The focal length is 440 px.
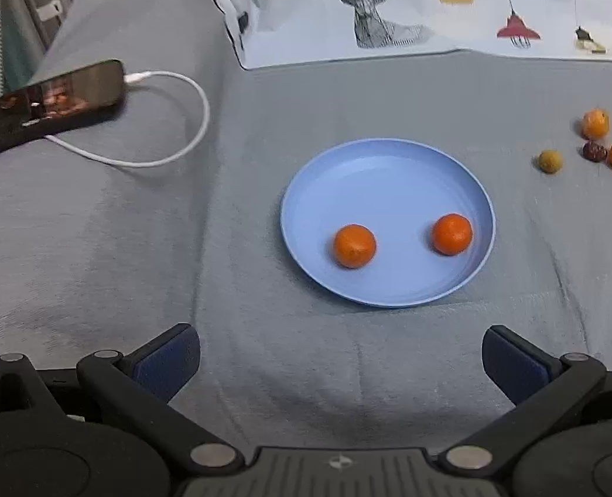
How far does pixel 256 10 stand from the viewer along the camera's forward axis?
619 millimetres

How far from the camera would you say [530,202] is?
0.41m

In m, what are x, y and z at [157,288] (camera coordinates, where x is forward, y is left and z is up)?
(0.316, 0.113, -0.031)

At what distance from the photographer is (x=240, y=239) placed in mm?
424

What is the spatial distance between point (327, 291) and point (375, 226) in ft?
0.27

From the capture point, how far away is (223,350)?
1.186ft

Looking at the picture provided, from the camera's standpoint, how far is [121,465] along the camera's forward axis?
5.7cm

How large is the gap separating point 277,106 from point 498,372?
0.49 m

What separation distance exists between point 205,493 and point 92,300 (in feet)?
0.81

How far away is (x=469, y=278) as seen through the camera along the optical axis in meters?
0.35

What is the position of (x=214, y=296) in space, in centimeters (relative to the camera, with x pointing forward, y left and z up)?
(38.9, 8.4, -4.4)

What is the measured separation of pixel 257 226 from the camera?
1.420 ft

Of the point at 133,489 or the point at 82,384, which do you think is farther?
the point at 82,384

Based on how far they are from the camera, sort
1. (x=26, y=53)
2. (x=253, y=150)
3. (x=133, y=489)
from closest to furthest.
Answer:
(x=133, y=489) → (x=253, y=150) → (x=26, y=53)

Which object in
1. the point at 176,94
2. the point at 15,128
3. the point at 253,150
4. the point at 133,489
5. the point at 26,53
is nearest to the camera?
the point at 133,489

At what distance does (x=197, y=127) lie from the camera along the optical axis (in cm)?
39.7

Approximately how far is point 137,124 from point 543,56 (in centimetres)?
59.9

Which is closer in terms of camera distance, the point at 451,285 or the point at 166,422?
the point at 166,422

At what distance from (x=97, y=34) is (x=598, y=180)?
588mm

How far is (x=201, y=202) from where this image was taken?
416 mm

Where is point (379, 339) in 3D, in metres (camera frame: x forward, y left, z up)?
(0.353, -0.060, -0.076)

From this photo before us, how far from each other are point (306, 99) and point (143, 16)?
0.788 feet
